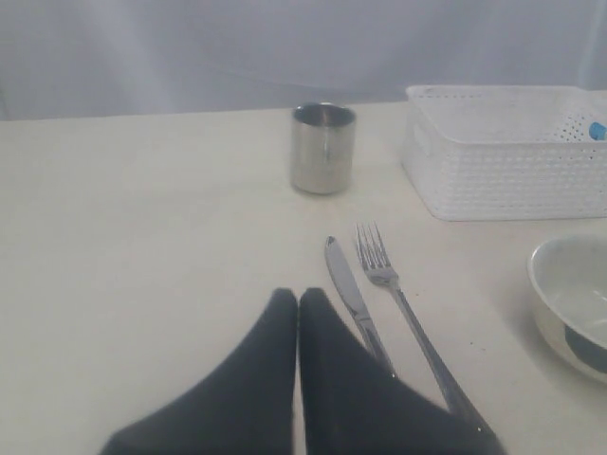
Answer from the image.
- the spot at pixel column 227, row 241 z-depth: 17.1 inches
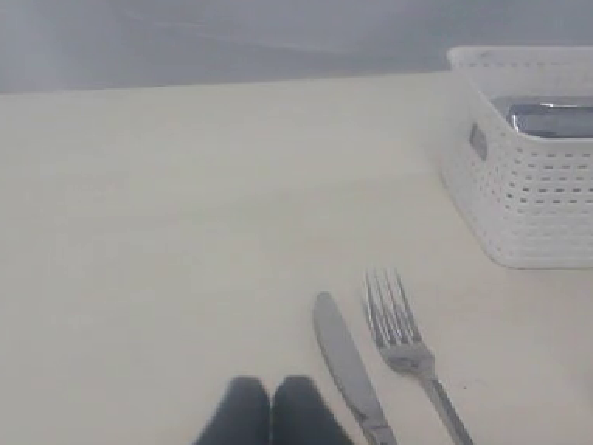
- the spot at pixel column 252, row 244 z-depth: 18.9 inches
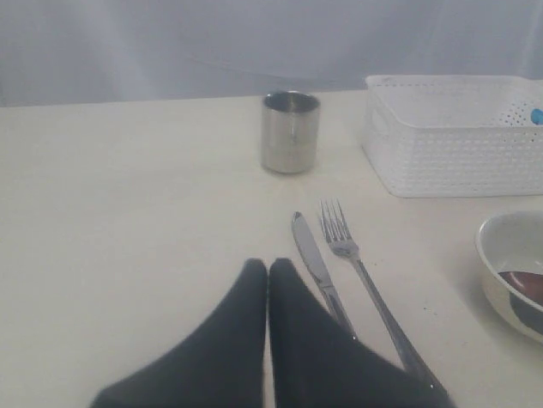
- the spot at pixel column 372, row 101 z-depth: 20.1 inches
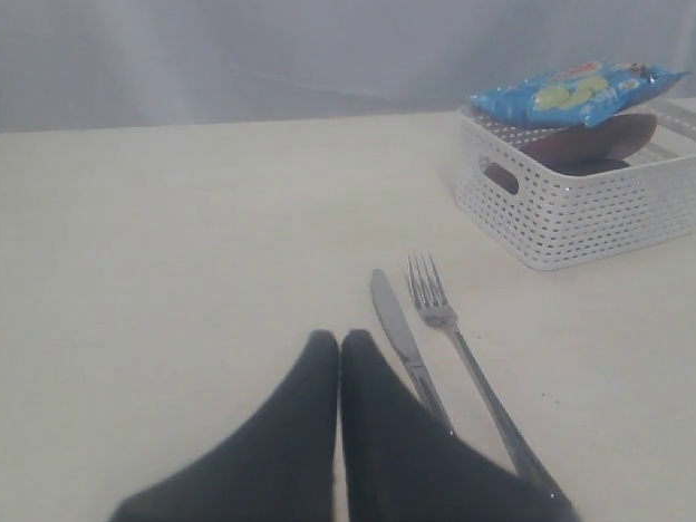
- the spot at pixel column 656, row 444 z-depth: 12.6 inches
